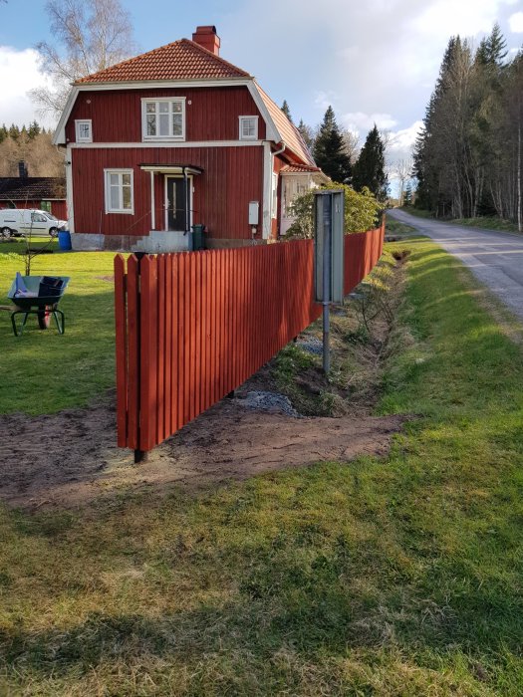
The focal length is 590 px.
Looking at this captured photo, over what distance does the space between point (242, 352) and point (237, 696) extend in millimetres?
4046

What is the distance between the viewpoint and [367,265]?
18172 millimetres

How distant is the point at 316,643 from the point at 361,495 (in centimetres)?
143

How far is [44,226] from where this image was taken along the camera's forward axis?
3778 centimetres

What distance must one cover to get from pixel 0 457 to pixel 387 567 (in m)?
2.97

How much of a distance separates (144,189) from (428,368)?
1907 cm

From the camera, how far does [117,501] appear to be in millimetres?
3773

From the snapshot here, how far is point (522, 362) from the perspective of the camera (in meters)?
7.02

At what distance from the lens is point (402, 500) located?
151 inches

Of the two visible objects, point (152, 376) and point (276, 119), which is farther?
point (276, 119)

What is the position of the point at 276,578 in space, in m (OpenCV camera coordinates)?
(0.08, 1.17, 3.01)

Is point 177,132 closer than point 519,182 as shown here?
Yes

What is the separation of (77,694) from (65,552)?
1038mm

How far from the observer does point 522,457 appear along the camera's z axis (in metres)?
4.42

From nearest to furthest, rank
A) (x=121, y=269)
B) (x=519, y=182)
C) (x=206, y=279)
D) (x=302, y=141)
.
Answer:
(x=121, y=269), (x=206, y=279), (x=302, y=141), (x=519, y=182)

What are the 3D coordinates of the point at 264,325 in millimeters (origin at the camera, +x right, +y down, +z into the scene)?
(35, -274, 6898)

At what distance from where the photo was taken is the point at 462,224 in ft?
168

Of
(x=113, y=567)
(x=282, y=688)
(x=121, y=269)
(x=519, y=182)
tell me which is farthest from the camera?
(x=519, y=182)

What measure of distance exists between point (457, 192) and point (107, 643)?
214 ft

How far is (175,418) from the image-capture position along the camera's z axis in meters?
4.47

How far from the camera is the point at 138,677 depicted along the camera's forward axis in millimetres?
2344

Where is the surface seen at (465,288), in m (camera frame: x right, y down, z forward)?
(4.63, -1.37, 13.34)

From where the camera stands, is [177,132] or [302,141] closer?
[177,132]
